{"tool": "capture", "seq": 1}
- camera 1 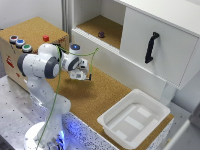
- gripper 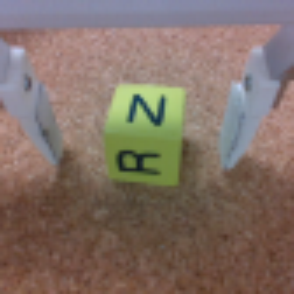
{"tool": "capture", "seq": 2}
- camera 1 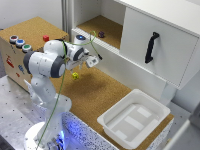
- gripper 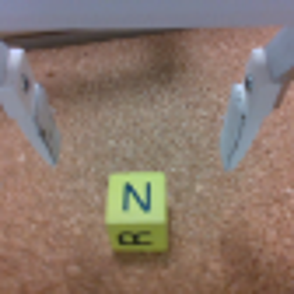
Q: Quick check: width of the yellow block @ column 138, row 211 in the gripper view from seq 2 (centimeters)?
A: about 3.3 cm
